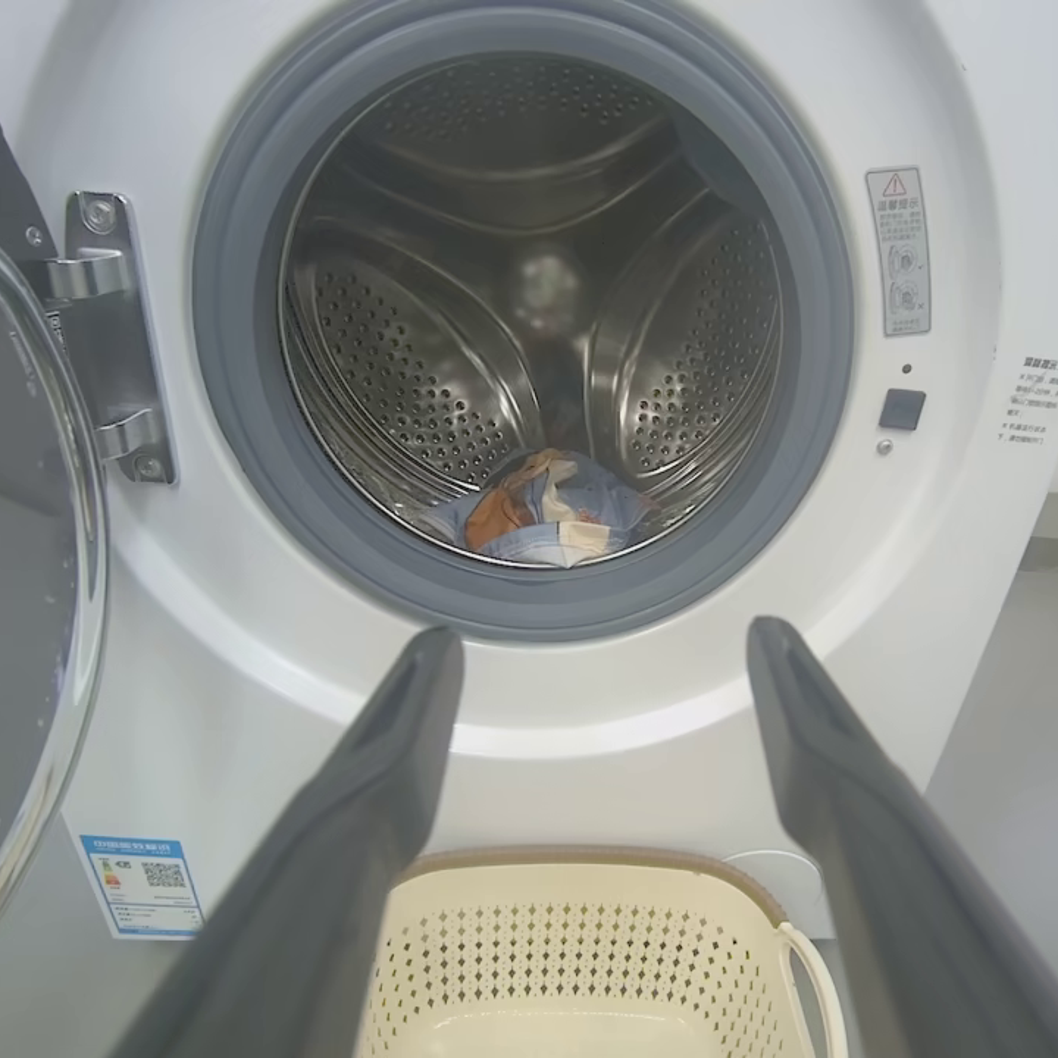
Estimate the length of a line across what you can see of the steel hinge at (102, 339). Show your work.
Actual span ≈ 13.6 cm
Edge pixels: (76, 191), (127, 478)
Span in the image = √((127 - 76)² + (478 - 191)²) = 291 px
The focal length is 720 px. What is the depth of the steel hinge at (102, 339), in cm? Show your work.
Depth = focal length · actual span / span in the image = 720 · 13.6 / 291 = 33.6 cm
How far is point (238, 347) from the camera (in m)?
0.350
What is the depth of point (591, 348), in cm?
70.8
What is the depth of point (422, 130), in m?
0.618
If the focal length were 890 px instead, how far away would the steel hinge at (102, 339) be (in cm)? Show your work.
Depth = focal length · actual span / span in the image = 890 · 13.6 / 291 = 41.6 cm
